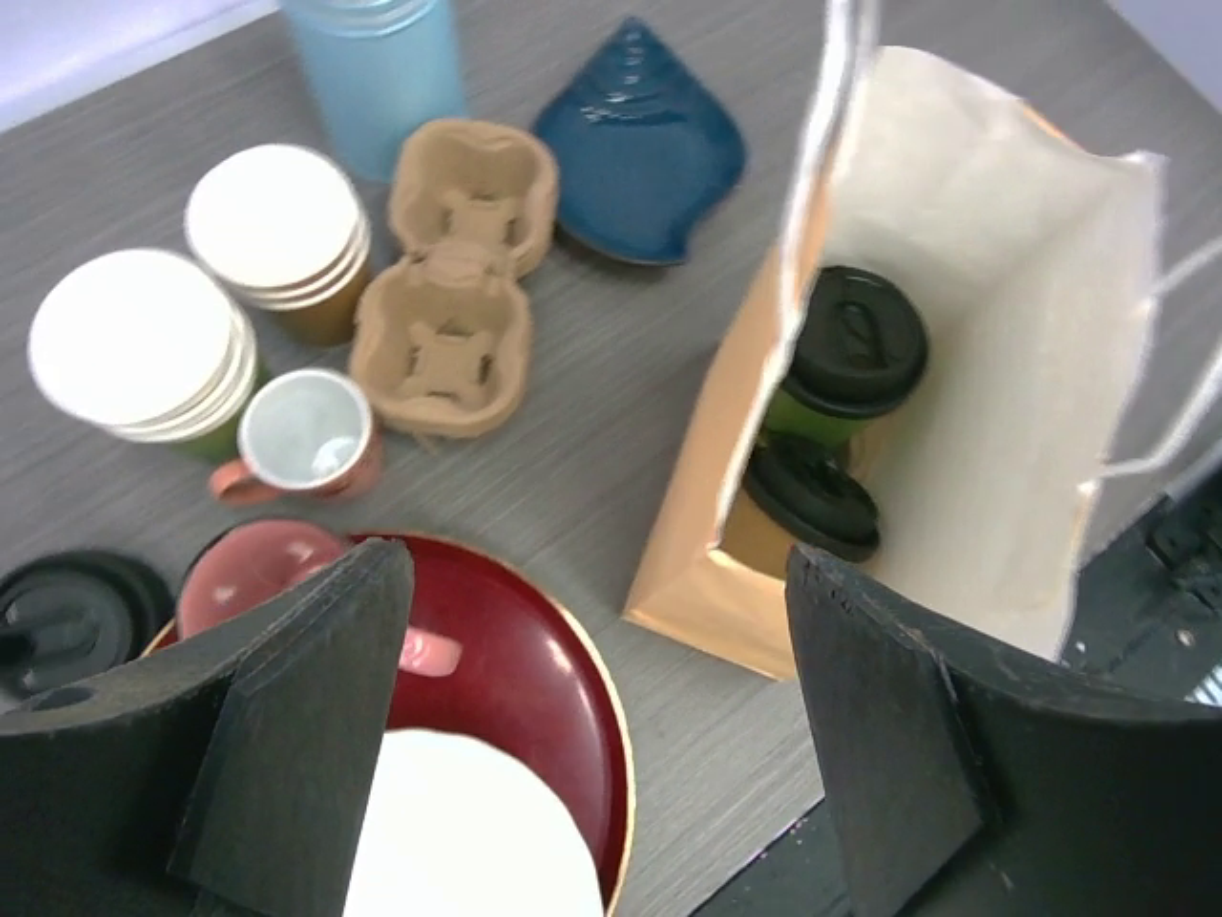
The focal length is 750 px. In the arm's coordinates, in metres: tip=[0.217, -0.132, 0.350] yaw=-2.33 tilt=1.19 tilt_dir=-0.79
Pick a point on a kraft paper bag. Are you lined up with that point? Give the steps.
Kraft paper bag: at (1016, 237)
Where the gripper would land, going straight down: (558, 657)
Error right in the image ≈ 0.204 m
Error up in the image ≈ 0.176 m
Image right, in the arm's axes = (cos(yaw), sin(yaw)) = (cos(-2.33), sin(-2.33)) = (-0.688, -0.725)
Image up, in the arm's axes = (-sin(yaw), cos(yaw)) = (0.725, -0.688)
Move = error right × image right + error up × image up = 0.204 × (-0.688, -0.725) + 0.176 × (0.725, -0.688) = (-0.013, -0.269) m
Goal = tip + move = (0.217, -0.132) + (-0.013, -0.269) = (0.204, -0.401) m
Length of the move = √((-0.013)² + (-0.269)²) = 0.269 m
Lined up (within 0.02 m)? 0.269 ≥ 0.02, so no
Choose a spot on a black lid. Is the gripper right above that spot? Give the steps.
Black lid: at (863, 342)
Where the gripper would land, going straight down: (558, 657)
Error right in the image ≈ 0.151 m
Error up in the image ≈ 0.149 m
Image right, in the arm's axes = (cos(yaw), sin(yaw)) = (cos(-2.33), sin(-2.33)) = (-0.688, -0.725)
Image up, in the arm's axes = (-sin(yaw), cos(yaw)) = (0.725, -0.688)
Move = error right × image right + error up × image up = 0.151 × (-0.688, -0.725) + 0.149 × (0.725, -0.688) = (0.004, -0.212) m
Goal = tip + move = (0.217, -0.132) + (0.004, -0.212) = (0.221, -0.344) m
Length of the move = √(0.004² + (-0.212)²) = 0.212 m
Lined up (within 0.02 m)? 0.212 ≥ 0.02, so no
